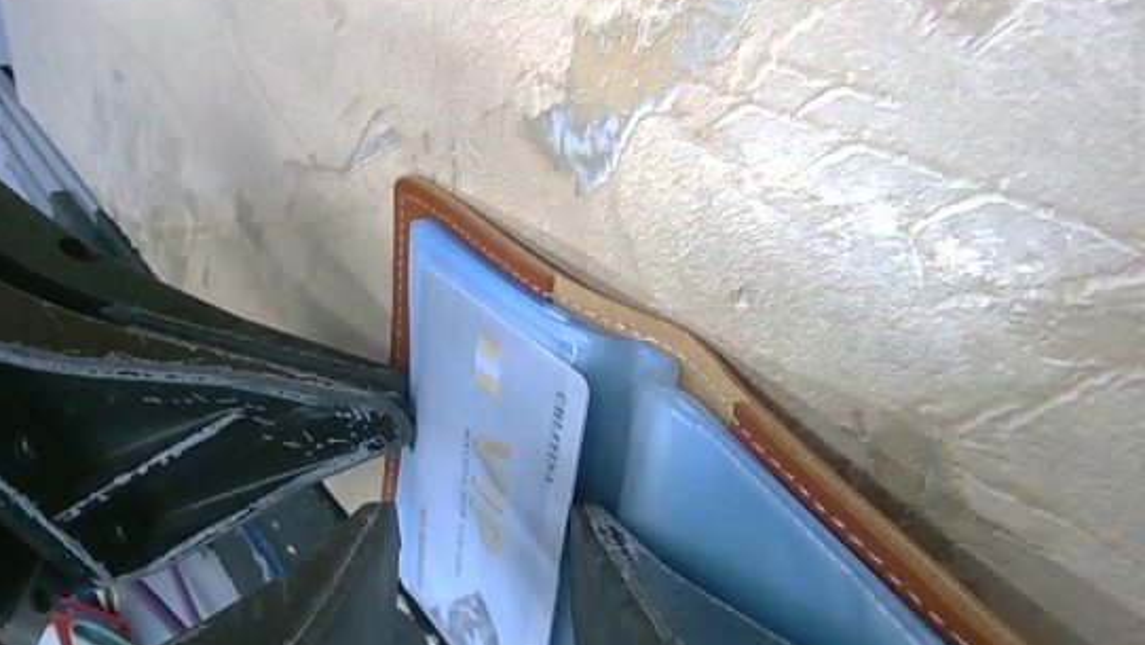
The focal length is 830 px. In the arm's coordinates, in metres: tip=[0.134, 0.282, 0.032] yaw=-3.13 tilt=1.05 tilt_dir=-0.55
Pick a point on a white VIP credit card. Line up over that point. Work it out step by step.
White VIP credit card: pixel (499, 407)
Where the gripper would land: (519, 507)
Offset right in the image ≈ -0.008 m
Offset up in the image ≈ 0.018 m
Image right, in the arm's axes = (cos(yaw), sin(yaw)) = (cos(-3.13), sin(-3.13)) = (-1.000, -0.012)
Image up, in the arm's axes = (-sin(yaw), cos(yaw)) = (0.012, -1.000)
Move = offset right · image right + offset up · image up = -0.008 · (-1.000, -0.012) + 0.018 · (0.012, -1.000) = (0.008, -0.018) m
New position = tip + move = (0.134, 0.282) + (0.008, -0.018) = (0.142, 0.264) m
Distance to move = √(0.008² + (-0.018)²) = 0.01970 m
Already lined up (within 0.02 m)? 0.01970 < 0.02, so yes
